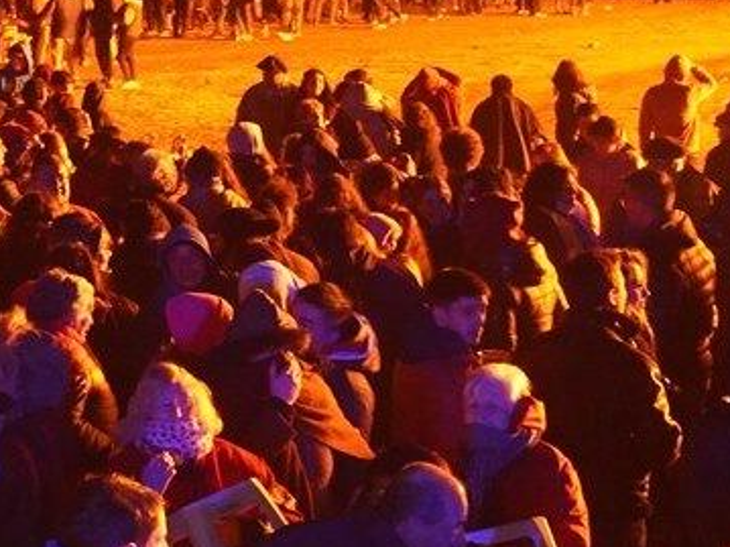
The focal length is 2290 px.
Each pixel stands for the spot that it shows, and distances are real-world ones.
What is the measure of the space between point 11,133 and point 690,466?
6.53 m

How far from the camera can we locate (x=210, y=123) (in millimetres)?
20850

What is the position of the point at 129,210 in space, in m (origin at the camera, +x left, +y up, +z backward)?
(0.89, 0.24, -8.63)

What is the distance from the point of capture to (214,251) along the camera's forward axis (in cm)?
869

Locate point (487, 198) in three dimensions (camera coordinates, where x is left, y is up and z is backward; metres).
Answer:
(-0.45, 0.28, -8.61)

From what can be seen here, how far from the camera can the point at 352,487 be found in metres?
6.17

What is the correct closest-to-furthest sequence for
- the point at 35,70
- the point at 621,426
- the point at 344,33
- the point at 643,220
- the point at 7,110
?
the point at 621,426
the point at 643,220
the point at 7,110
the point at 35,70
the point at 344,33

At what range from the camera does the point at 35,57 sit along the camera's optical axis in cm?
2349

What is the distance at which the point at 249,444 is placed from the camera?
5.76 meters

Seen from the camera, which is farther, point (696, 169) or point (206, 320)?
point (696, 169)

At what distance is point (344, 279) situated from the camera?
327 inches

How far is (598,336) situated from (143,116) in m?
15.3

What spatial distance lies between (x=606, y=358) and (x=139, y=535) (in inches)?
97.9

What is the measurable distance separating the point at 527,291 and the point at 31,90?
7.34 m

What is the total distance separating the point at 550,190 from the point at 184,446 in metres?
4.11

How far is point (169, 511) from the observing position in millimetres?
5113

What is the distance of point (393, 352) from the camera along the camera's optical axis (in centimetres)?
773

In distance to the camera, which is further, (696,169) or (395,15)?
(395,15)

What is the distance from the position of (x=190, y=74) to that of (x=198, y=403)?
68.6 ft

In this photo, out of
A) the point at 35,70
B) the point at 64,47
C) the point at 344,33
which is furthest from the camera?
the point at 344,33

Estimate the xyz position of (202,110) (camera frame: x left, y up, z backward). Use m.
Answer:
(1.56, 1.56, -21.86)

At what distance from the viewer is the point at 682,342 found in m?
8.24

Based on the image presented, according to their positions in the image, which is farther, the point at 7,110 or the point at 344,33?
the point at 344,33
